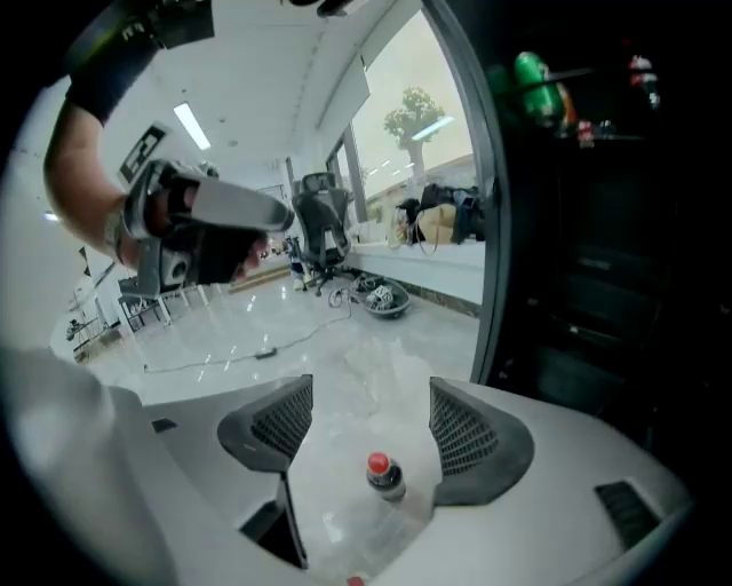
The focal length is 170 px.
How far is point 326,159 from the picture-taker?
92.97 inches

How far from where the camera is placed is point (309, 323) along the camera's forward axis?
116.4 centimetres

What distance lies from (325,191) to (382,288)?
0.95m

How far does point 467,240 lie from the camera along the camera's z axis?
85.1 cm

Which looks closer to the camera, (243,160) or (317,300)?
(317,300)

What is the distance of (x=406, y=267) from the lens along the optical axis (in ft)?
4.12

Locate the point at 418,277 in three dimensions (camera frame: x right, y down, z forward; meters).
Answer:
(0.343, -0.106, 1.180)

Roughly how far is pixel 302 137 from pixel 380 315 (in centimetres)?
362.2

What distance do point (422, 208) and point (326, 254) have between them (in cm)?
95.3

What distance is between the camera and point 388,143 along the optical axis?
141.4 centimetres

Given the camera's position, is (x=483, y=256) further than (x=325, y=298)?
No

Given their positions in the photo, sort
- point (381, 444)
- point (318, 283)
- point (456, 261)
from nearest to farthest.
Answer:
1. point (381, 444)
2. point (456, 261)
3. point (318, 283)

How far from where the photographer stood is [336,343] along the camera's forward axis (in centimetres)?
89.3

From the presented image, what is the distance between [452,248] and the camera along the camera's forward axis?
33.58 inches

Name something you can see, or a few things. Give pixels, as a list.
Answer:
- black fridge [595,230]
- green bottle [538,74]

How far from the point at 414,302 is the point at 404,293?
0.14 metres

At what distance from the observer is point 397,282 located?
4.763ft

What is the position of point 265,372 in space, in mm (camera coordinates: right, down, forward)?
(-509, 394, 736)
